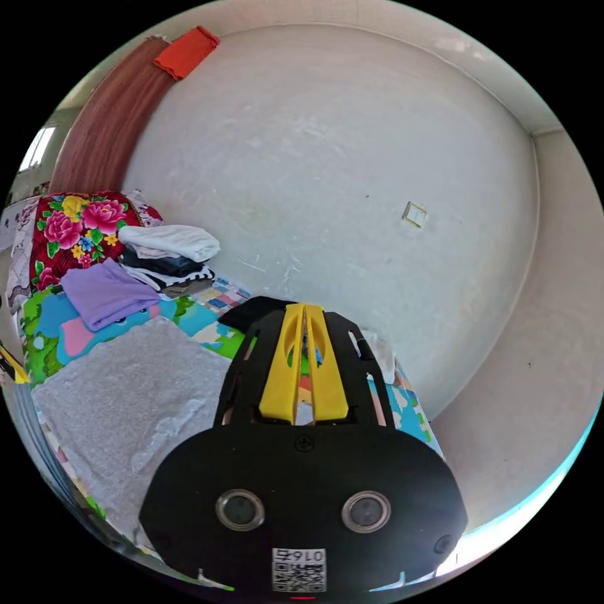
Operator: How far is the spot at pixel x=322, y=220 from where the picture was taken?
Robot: Maybe 0.904 metres.
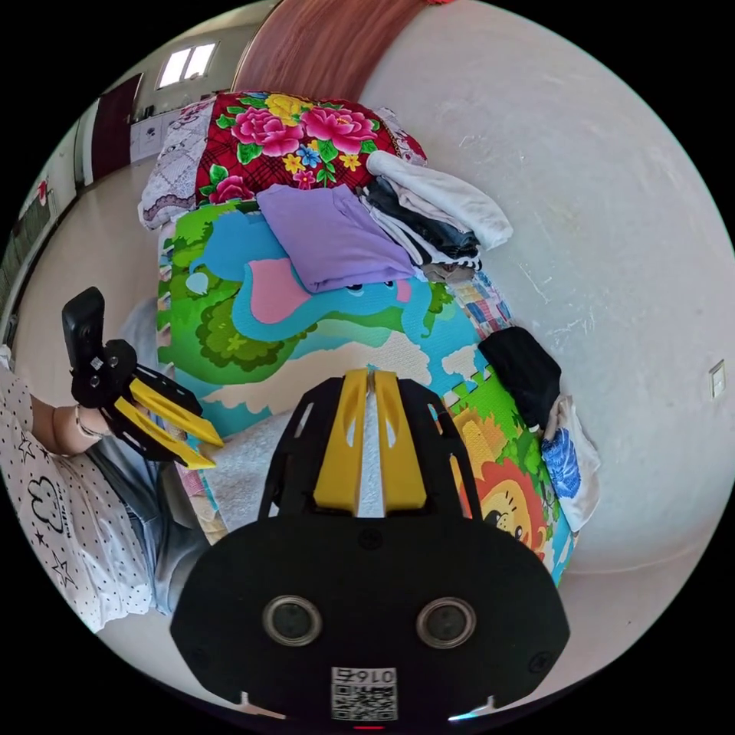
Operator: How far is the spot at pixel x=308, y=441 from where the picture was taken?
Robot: Maybe 0.076 metres.
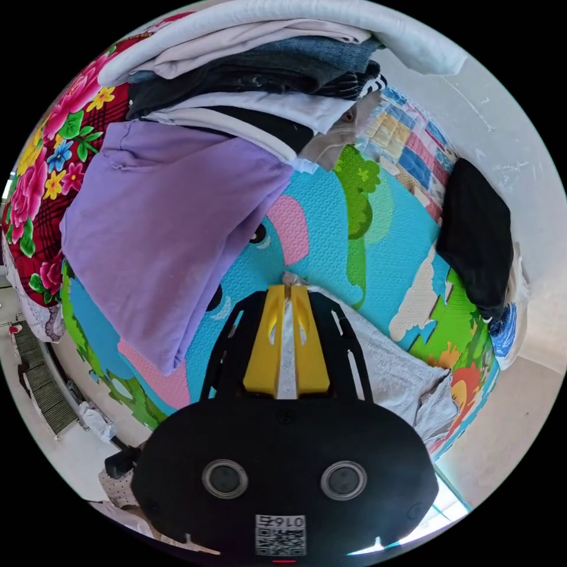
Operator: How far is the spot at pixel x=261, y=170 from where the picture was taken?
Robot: Maybe 0.182 metres.
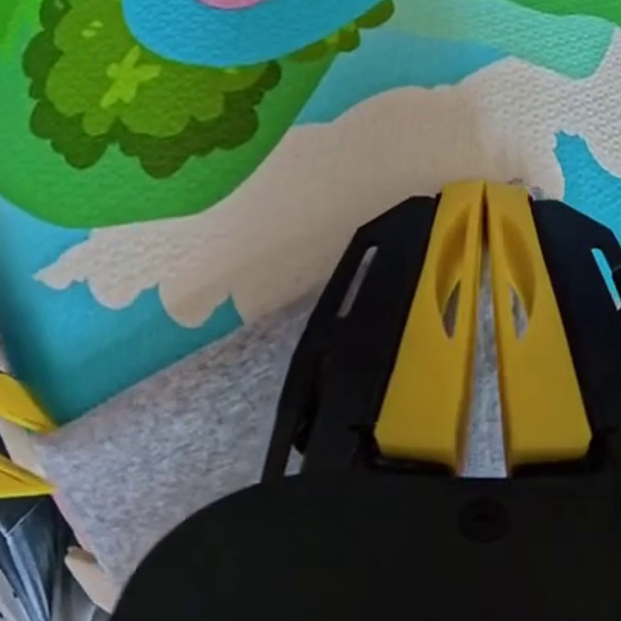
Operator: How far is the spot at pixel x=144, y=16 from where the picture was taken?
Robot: Maybe 0.223 metres.
